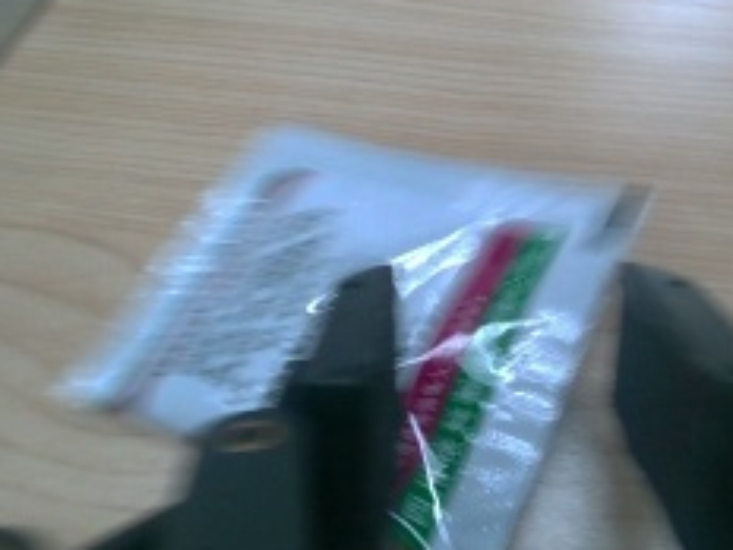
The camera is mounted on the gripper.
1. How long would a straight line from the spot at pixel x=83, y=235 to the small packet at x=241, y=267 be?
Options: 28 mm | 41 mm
41 mm
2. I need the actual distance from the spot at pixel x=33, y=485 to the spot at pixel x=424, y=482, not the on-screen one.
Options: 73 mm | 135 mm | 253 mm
73 mm
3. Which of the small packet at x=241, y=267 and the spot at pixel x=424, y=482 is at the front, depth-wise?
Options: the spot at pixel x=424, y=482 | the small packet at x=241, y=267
the spot at pixel x=424, y=482
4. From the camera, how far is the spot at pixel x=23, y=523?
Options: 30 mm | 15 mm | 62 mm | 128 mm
128 mm
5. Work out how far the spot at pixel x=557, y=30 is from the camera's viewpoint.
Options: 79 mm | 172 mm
172 mm
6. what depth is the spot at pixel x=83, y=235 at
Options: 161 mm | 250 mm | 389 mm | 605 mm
161 mm
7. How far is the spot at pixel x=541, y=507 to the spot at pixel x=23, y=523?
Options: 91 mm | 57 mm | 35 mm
91 mm
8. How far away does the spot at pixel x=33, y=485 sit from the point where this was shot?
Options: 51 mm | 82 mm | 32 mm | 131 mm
131 mm
